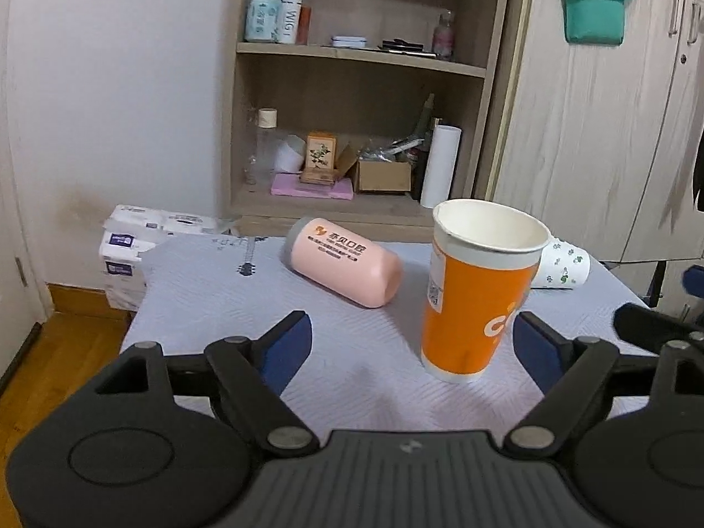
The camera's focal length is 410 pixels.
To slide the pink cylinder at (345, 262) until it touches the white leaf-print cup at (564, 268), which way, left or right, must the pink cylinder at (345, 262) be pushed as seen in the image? right
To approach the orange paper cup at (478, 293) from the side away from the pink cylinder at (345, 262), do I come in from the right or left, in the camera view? right
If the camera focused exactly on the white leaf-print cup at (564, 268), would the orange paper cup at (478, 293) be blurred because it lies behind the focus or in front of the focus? in front of the focus
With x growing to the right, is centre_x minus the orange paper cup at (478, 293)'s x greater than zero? no
